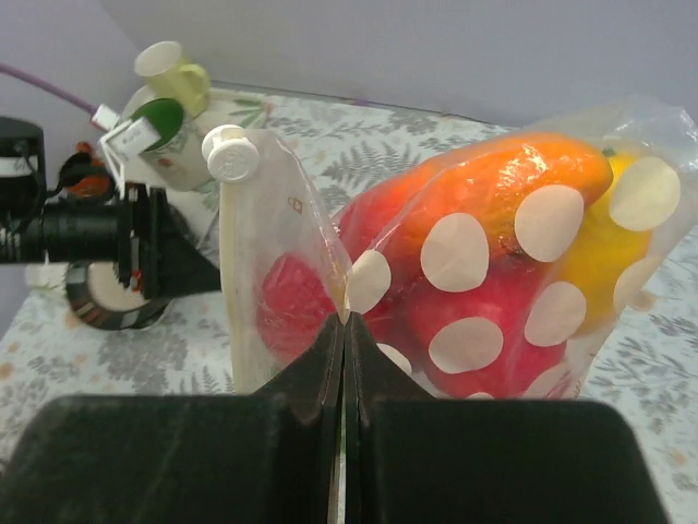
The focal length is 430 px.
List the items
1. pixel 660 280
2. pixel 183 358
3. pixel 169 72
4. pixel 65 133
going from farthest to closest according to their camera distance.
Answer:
pixel 65 133, pixel 169 72, pixel 183 358, pixel 660 280

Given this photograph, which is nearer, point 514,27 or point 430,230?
point 430,230

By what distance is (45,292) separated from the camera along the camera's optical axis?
2.349ft

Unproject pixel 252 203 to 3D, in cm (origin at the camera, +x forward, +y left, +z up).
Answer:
(15.6, 3.5, 2.3)

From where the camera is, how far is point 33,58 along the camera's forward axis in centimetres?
68.2

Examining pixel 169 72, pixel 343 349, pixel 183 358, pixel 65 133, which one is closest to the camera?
pixel 343 349

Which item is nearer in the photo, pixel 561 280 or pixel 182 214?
pixel 561 280

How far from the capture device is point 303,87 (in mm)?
763

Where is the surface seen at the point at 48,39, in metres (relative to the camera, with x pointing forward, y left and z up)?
(0.695, 0.493, 0.372)

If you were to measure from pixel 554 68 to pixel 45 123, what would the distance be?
80.1 centimetres

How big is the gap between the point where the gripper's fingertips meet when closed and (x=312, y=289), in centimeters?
2.1

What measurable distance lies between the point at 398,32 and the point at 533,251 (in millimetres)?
539

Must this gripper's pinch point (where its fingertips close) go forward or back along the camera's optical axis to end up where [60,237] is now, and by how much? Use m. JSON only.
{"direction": "forward", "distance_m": 0.220}

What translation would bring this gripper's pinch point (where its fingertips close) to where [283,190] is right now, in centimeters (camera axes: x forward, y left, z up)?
(0.9, 2.3, 4.7)

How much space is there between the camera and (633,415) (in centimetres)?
47.1

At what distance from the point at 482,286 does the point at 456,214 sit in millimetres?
27

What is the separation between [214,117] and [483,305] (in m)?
0.747

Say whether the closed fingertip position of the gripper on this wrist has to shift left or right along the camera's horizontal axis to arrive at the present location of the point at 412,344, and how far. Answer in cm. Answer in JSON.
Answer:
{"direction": "right", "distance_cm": 2.5}

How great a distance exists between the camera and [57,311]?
70.1cm

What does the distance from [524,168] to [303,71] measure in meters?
0.665

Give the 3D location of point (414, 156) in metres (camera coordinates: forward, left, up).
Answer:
(0.659, -0.101, 0.169)

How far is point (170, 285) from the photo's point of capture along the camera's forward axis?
401 mm

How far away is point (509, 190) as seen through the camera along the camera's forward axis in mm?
147

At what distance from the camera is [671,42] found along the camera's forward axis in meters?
0.469

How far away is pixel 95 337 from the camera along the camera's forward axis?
665 millimetres

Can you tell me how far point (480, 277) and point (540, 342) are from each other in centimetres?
3.9

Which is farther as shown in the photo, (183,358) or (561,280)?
(183,358)
